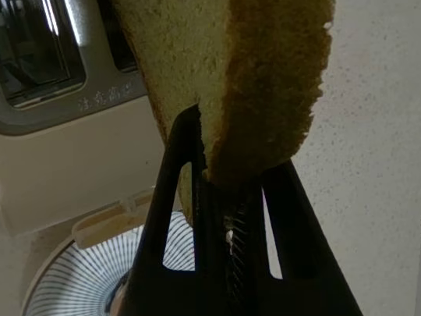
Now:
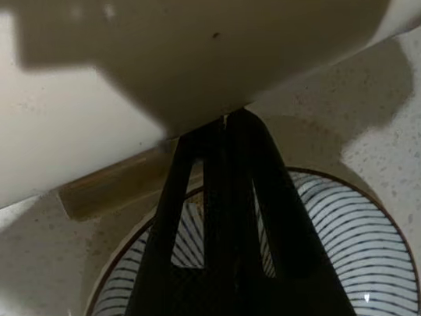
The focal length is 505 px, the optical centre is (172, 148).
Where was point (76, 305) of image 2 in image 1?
[21, 285]
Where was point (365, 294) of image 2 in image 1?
hidden
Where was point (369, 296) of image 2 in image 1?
hidden
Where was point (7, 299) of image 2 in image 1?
out of view
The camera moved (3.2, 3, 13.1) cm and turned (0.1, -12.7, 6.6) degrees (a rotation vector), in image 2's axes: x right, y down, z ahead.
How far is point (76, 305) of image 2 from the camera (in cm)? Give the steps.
Match in image 1: (21, 285)
Lens distortion: small
Without the rotation = (21, 285) rotated by (-0.1, 12.7, -6.6) degrees = (153, 290)
Parallax in x = 153 − 76 = 77 px
Pixels from centre = 153 − 172 = -19 px
Depth = (focal length × move right − pixels from centre × move ahead) / parallax = (505 × 3.2 − (-19) × 13.1) / 77 = (1616 − (-248.9)) / 77 = 1864.9 / 77 = 24.2 cm
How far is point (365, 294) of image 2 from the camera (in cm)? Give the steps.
Match in image 1: hidden, so can't triangulate
Depth ≈ 27.1 cm
